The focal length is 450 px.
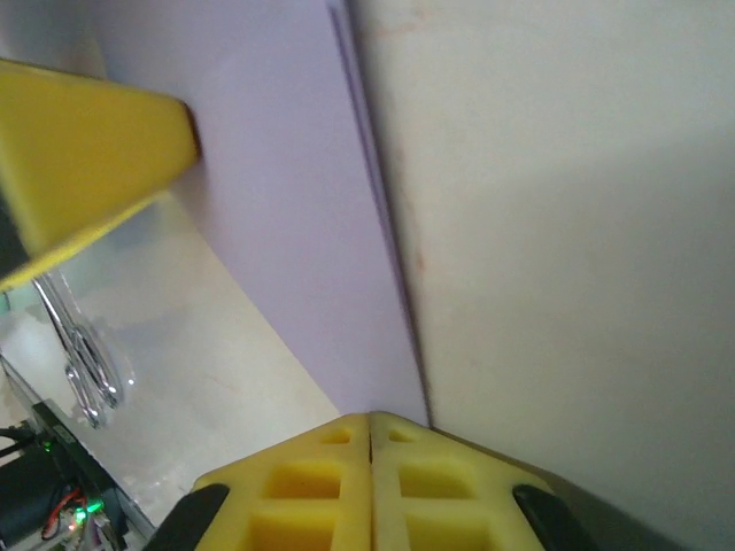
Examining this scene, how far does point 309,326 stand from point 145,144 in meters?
0.05

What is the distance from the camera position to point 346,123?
73 millimetres

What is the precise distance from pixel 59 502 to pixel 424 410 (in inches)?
16.91

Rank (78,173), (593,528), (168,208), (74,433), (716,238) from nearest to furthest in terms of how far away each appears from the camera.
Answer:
(716,238)
(593,528)
(78,173)
(168,208)
(74,433)

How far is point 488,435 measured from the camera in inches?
2.91

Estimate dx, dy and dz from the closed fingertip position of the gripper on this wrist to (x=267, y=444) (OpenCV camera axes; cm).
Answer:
(-3.0, 1.6, 3.8)

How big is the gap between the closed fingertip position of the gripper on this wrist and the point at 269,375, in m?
0.04

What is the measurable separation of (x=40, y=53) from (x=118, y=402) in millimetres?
164

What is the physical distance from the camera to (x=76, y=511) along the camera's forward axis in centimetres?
38.2

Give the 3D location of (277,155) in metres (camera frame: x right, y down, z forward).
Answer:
(-0.017, -0.023, 0.088)

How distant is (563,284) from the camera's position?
58mm

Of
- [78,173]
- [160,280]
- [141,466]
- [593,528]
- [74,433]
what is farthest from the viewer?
[74,433]

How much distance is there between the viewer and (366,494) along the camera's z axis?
0.06 metres

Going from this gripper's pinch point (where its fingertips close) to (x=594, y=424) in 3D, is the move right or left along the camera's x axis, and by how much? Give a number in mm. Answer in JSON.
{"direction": "right", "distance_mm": 30}

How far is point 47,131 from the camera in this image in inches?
3.23

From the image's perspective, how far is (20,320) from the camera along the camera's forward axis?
0.39 metres

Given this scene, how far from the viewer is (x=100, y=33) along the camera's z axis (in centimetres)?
12.2

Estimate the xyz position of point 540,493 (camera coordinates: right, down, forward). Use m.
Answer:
(0.024, 0.030, 0.062)

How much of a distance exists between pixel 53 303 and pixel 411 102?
0.898 ft

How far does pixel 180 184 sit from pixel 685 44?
10.9 cm

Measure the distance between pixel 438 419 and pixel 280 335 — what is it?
44 mm

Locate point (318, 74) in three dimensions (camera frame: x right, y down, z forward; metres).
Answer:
(-0.008, -0.033, 0.074)

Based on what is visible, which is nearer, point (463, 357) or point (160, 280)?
point (463, 357)

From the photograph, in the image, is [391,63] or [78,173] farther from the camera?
[78,173]

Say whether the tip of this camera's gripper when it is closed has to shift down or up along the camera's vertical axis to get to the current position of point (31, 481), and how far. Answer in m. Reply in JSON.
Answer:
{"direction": "down", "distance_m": 0.135}

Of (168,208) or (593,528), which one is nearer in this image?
(593,528)

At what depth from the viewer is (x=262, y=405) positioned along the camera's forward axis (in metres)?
0.13
